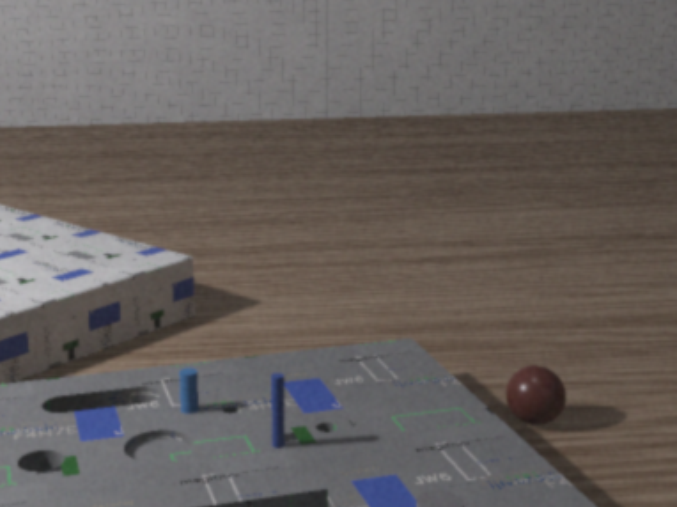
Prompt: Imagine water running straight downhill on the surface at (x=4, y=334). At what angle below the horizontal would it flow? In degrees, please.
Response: Approx. 90°.

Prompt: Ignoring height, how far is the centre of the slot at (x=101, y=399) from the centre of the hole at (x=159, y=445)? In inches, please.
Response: Approx. 2.0 inches.

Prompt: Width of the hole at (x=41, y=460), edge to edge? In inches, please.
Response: Approx. 0.7 inches.

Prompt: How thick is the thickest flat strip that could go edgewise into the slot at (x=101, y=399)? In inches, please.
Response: Approx. 0.7 inches.

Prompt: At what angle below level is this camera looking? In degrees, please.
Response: Approx. 17°.

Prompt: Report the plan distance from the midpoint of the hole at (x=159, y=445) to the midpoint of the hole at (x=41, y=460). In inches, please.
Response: Approx. 1.7 inches.

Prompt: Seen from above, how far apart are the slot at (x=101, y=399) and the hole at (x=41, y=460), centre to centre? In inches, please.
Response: Approx. 2.2 inches.

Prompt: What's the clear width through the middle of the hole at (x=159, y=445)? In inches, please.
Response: Approx. 1.0 inches.

